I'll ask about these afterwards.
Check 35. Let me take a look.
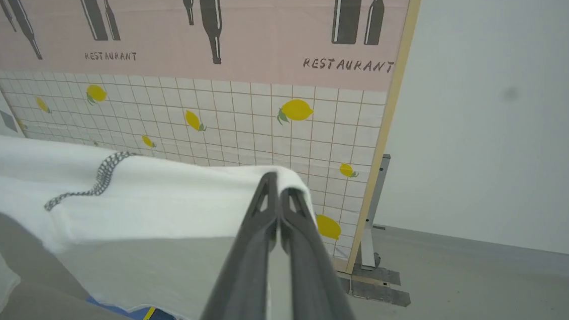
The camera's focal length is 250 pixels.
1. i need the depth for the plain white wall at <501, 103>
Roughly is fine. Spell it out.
twenty-five inches
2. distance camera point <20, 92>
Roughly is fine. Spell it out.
thirty inches
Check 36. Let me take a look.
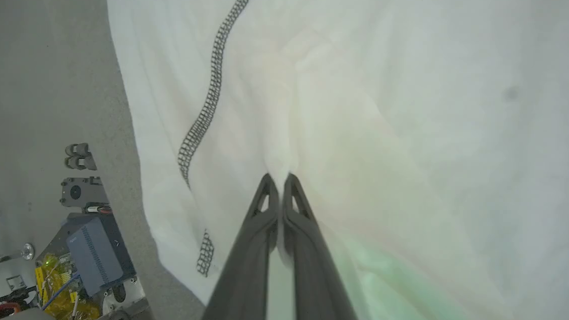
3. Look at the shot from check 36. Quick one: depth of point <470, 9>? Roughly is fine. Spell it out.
four inches
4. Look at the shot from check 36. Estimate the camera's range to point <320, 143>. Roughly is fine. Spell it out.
four inches
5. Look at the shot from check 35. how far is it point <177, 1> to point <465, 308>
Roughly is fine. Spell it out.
forty-four inches
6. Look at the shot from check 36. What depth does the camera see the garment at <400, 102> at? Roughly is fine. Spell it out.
four inches
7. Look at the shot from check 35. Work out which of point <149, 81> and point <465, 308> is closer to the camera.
point <149, 81>
